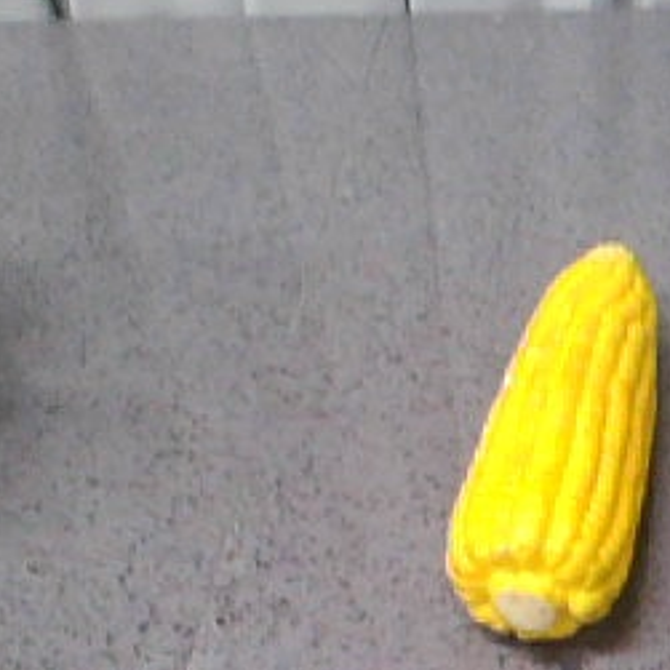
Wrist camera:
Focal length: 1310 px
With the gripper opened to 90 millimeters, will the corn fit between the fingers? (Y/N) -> Y.
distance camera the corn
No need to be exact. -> 356 millimeters.
